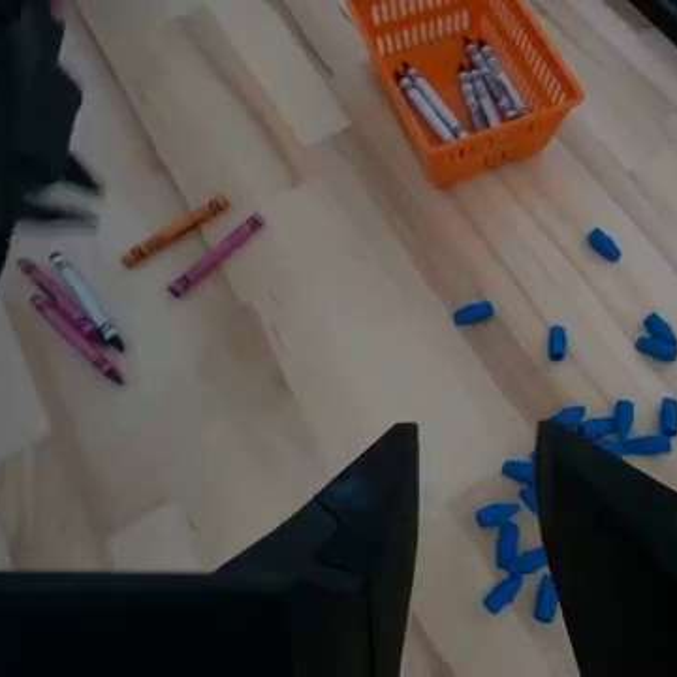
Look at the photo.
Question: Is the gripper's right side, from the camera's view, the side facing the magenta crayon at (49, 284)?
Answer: no

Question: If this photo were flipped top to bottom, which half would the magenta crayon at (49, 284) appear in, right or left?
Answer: left

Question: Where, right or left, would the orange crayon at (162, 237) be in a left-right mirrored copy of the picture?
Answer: right

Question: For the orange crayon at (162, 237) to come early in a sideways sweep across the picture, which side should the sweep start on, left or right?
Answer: left

